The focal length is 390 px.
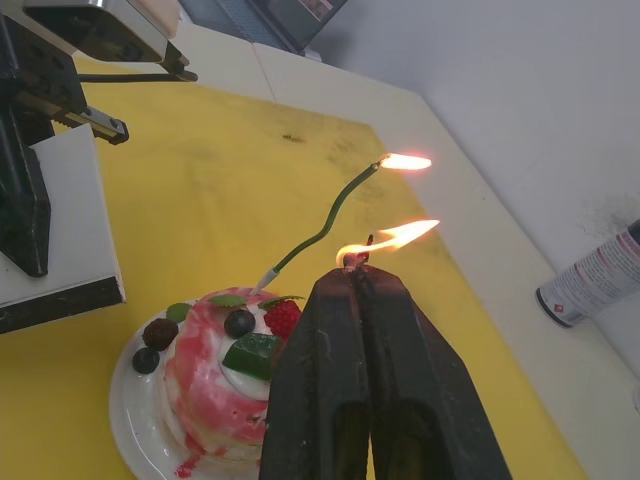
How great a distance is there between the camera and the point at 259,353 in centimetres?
18.0

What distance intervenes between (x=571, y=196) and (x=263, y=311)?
60.4 centimetres

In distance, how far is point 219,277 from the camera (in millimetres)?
304

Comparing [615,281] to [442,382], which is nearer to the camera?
[442,382]

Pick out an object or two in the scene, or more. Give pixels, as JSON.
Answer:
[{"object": "burning match", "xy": [363, 255]}]

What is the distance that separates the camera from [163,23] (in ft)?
0.614

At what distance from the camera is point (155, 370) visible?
0.722ft

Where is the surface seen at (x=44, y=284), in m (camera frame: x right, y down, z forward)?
(-0.111, 0.020, 0.161)

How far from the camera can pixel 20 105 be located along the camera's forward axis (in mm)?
176

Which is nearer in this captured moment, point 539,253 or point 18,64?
point 18,64

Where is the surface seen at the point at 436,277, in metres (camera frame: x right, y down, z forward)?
(0.132, 0.045, 0.438)

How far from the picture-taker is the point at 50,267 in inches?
6.40

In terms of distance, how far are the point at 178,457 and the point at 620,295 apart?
1.701ft

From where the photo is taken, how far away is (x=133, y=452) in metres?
0.199

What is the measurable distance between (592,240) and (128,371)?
0.637 metres

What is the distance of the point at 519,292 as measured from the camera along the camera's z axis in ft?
1.719

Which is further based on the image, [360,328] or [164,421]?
[164,421]

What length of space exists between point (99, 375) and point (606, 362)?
23.08 inches
